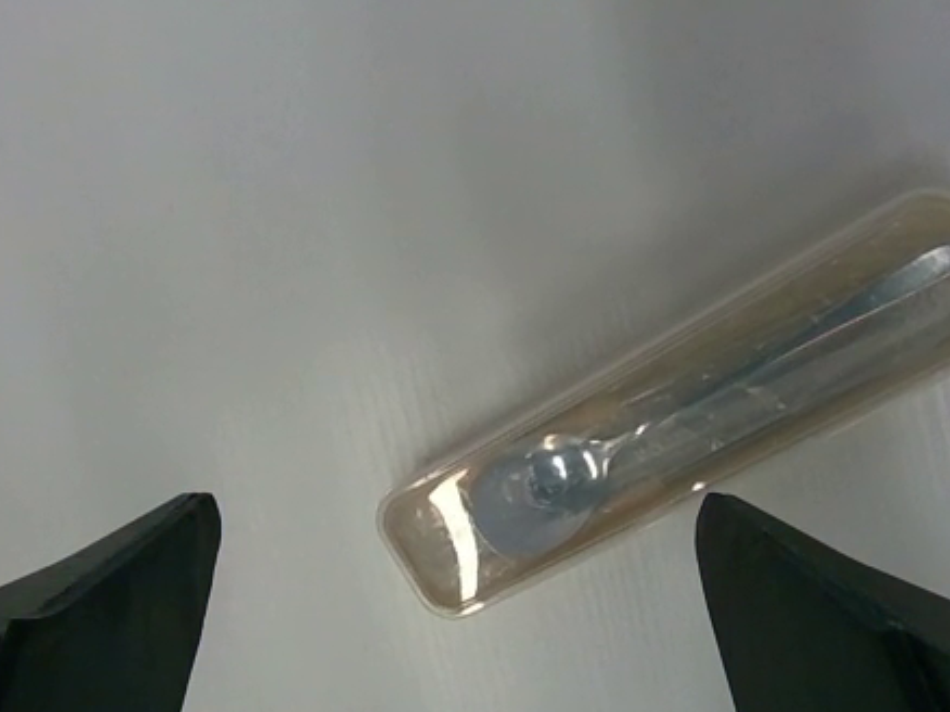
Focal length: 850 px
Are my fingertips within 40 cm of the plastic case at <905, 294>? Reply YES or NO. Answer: YES
